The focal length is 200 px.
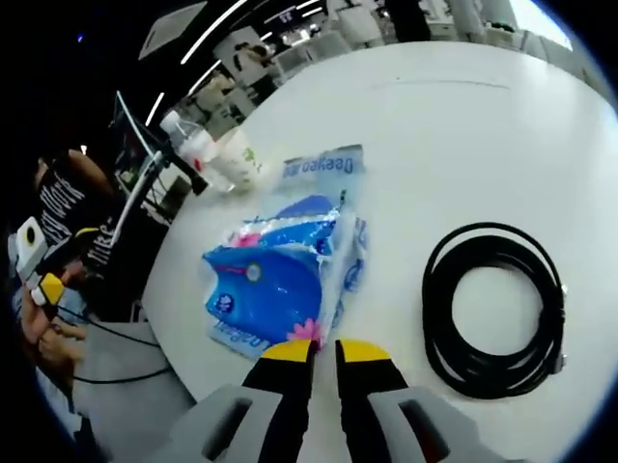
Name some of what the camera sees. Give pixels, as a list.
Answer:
- tissue pack (280, 280)
- black coiled cable (432, 308)

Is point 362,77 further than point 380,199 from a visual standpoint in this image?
Yes

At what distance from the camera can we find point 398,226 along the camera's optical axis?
155 millimetres

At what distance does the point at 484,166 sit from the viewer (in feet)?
0.45

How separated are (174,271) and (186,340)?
6.22 inches

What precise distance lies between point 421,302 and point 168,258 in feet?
1.50

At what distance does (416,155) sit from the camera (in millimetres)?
181

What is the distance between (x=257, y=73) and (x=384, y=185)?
10.516ft

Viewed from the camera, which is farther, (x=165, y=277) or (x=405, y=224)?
(x=165, y=277)

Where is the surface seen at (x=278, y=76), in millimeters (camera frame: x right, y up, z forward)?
(-524, 2120, 1961)

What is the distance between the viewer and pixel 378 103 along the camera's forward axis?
26.8 centimetres

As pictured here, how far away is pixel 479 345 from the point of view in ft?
0.28

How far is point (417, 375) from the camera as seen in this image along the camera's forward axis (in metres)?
0.10

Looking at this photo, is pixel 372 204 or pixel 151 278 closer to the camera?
pixel 372 204

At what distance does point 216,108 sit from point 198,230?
460.3 cm

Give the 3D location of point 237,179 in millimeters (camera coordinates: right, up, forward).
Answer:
(-118, 88, 269)

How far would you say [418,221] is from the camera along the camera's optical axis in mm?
149

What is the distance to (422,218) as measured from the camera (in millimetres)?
148
